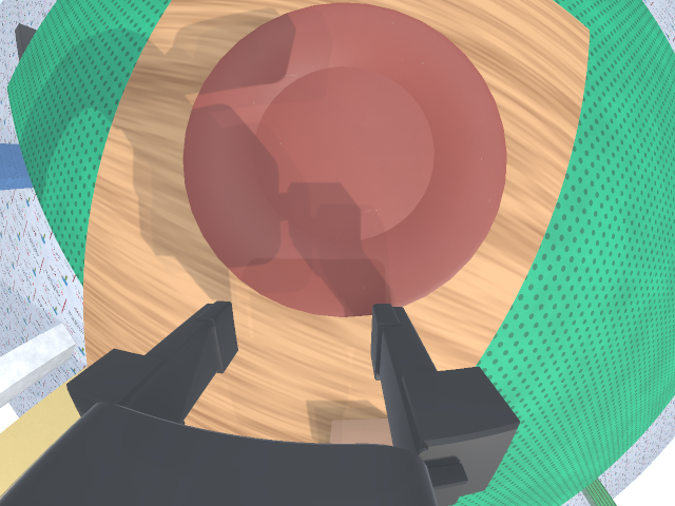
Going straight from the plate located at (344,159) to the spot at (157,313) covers 15.2 cm.
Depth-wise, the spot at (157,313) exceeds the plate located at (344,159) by 2.7 cm.
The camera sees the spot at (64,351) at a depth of 83.1 cm.
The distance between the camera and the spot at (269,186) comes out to 13.5 cm.
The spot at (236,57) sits 11.2 cm from the camera.
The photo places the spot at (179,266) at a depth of 15.0 cm.
